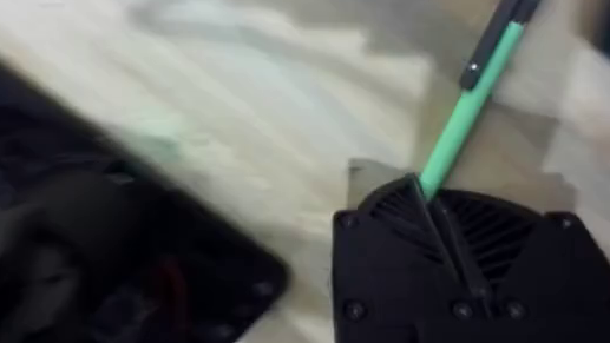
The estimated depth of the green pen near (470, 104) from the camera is 19.4 centimeters.
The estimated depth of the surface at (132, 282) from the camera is 24.2 centimeters.
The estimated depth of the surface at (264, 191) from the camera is 22.2 centimeters.
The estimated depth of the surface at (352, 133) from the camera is 20.5 centimeters.
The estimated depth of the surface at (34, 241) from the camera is 14.2 centimeters.
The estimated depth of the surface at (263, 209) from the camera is 22.6 centimeters.
